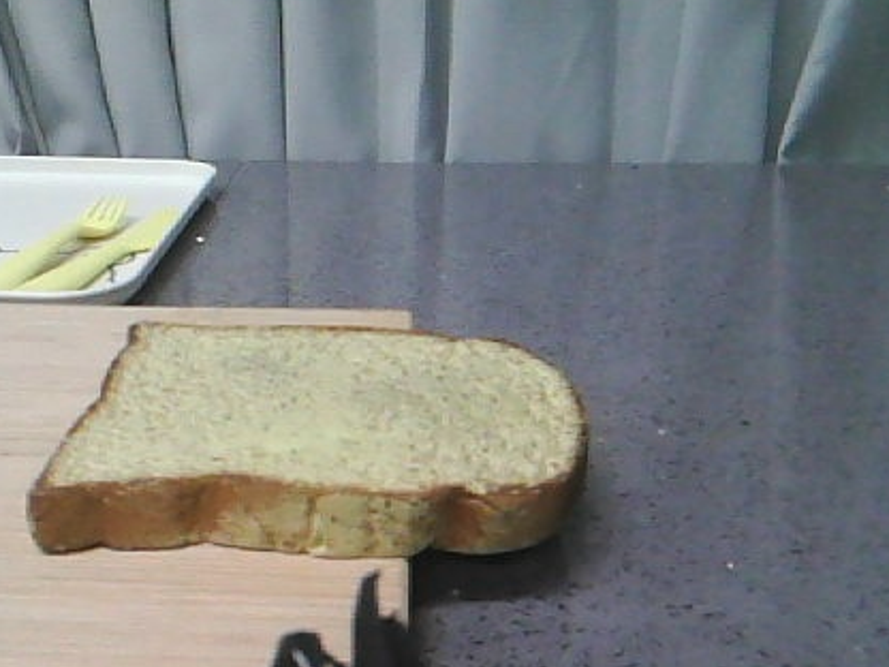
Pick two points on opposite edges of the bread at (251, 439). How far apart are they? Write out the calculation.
True size ≈ 13.9 cm
Endpoints: (68, 437), (587, 445)
Size in pixels = sqrt((587 - 68)^2 + (445 - 437)^2) = 519 px
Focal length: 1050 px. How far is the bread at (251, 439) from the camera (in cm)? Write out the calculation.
Distance from the camera = focal length * true size / size in pixels = 1050 * 13.9 / 519 = 28.1 cm
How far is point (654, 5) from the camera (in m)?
0.683
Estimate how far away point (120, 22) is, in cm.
72.4
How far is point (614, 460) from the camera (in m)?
0.343
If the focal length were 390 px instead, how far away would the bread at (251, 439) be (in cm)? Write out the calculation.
Distance from the camera = focal length * true size / size in pixels = 390 * 13.9 / 519 = 10.4 cm
